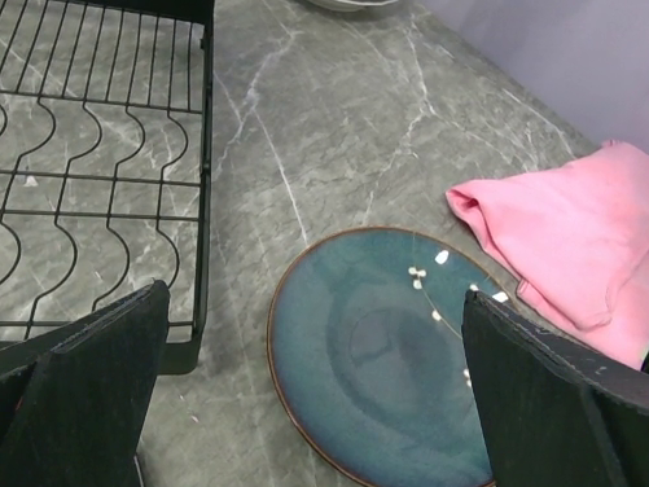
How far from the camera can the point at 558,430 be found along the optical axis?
0.085 metres

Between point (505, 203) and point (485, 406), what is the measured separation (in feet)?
1.307

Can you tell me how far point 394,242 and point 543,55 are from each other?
1.402 ft

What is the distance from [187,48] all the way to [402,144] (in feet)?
0.844

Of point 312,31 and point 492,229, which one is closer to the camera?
point 492,229

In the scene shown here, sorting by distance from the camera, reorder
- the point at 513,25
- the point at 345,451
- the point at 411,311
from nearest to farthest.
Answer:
the point at 345,451 < the point at 411,311 < the point at 513,25

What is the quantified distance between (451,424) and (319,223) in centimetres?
20.2

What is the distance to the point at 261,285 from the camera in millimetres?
409

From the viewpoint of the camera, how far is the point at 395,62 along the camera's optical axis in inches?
25.50

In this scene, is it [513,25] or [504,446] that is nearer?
[504,446]

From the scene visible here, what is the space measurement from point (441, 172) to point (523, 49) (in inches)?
11.44

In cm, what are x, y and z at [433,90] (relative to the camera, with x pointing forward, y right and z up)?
(63.3, 13.7, 19.3)

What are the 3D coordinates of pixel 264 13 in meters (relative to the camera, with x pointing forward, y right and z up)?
(0.638, -0.075, 0.291)

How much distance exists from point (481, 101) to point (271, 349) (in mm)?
459

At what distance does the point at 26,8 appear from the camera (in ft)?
1.739

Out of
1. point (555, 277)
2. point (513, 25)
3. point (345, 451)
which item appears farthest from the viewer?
point (513, 25)

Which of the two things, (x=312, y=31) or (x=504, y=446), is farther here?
(x=312, y=31)

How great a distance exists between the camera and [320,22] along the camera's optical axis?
0.658 meters

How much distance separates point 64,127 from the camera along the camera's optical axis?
447 mm

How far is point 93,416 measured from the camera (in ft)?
0.342

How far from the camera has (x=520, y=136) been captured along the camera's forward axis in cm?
62.2

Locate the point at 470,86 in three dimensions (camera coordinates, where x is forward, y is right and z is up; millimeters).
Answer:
(662, 193, 208)

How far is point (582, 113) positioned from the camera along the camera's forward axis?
2.208ft
